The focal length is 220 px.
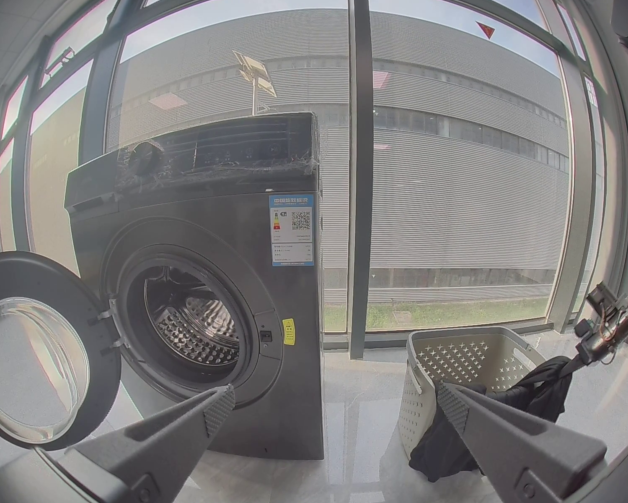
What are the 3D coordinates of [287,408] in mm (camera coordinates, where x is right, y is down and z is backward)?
(-66, 350, -413)

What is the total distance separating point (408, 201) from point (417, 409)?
2.763ft

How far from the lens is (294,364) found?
385 millimetres

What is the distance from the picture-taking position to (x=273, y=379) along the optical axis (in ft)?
1.308

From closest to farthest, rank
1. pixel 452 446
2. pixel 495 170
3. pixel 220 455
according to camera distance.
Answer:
pixel 452 446
pixel 220 455
pixel 495 170

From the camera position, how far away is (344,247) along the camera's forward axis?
0.987 metres

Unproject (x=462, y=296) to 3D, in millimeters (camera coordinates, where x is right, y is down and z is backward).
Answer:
(823, 236, -1029)

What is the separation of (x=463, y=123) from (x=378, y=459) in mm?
1410

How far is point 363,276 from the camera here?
879mm

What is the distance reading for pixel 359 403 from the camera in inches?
27.39

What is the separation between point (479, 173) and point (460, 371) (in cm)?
92.6

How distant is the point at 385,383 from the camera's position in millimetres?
788

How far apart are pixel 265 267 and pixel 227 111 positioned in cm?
93.7

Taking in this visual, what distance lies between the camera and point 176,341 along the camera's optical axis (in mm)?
515

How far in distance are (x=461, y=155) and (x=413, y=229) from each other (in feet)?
1.453

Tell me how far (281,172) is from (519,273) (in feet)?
4.832

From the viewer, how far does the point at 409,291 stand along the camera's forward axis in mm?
1039

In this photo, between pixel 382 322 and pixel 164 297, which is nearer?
pixel 164 297

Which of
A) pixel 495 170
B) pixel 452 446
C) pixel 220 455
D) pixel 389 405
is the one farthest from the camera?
pixel 495 170

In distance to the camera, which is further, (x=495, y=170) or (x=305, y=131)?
(x=495, y=170)

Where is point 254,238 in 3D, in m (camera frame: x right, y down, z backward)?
(-0.094, -0.021, -0.340)

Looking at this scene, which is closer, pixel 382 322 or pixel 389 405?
pixel 389 405

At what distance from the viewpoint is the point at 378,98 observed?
31.96 inches
